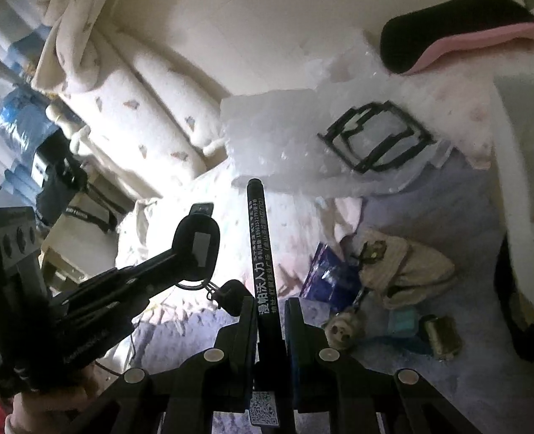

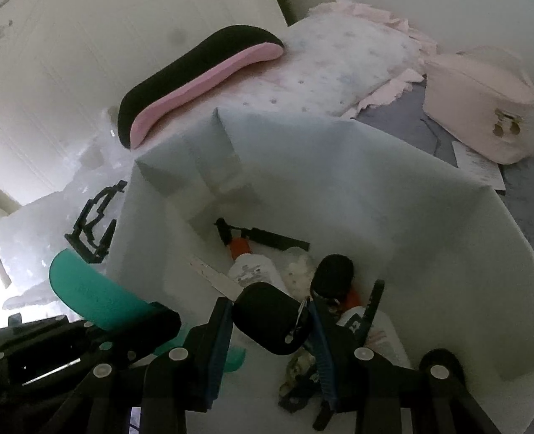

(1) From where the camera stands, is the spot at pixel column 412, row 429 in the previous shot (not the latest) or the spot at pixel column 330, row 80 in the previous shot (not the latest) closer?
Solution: The spot at pixel column 412, row 429 in the previous shot (not the latest)
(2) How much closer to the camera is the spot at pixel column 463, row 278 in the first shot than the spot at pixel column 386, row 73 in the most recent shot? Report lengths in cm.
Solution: 18.3 cm
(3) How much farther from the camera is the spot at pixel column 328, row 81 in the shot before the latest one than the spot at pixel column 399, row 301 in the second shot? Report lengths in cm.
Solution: 30.4 cm
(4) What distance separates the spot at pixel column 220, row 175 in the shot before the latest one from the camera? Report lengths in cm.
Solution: 57.4 cm
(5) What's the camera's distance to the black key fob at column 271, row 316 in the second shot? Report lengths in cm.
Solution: 10.7 cm
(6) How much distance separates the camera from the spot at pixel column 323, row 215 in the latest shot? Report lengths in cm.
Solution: 25.8 cm
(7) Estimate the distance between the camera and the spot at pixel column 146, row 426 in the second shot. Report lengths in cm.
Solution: 4.2 cm
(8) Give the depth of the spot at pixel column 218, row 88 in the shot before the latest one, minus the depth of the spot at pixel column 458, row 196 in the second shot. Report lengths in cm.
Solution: 49.1 cm
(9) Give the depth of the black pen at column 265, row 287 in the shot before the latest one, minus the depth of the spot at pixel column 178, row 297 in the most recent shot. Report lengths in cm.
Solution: -10.2 cm
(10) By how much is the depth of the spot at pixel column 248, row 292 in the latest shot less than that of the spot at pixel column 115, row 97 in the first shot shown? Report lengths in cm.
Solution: 43.3 cm
